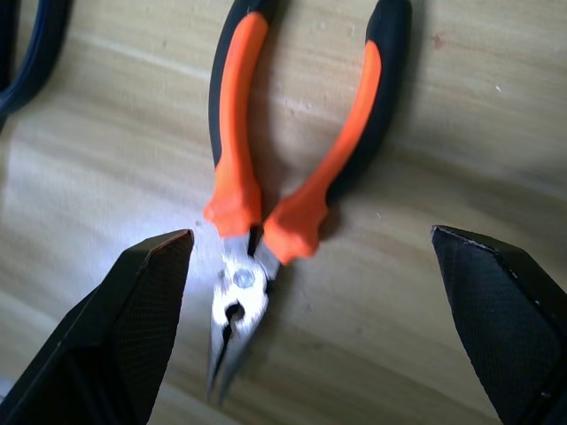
Roughly how far is the spot at pixel x=254, y=183 from the spot at pixel x=124, y=48 in the actual scene? -> Close to 82 mm.
The spot at pixel x=501, y=95 vs the spot at pixel x=124, y=48: is the first one nearer the camera? (yes/no) -> Yes.
For this image, determine the depth of the spot at pixel x=254, y=183. -> Its depth is about 132 mm.
What depth would a depth sensor at the camera report for the spot at pixel x=384, y=42? -> It's 113 mm away.
